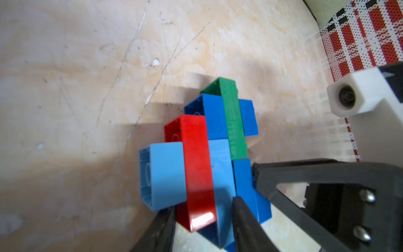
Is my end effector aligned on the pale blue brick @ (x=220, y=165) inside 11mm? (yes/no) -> no
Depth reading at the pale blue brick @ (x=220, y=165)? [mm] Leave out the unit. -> 97
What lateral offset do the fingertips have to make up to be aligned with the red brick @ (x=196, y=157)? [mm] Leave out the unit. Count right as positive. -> -4
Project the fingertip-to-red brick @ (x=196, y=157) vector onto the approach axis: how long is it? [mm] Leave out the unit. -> 7
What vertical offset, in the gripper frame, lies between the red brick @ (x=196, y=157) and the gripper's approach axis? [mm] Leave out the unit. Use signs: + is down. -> -32
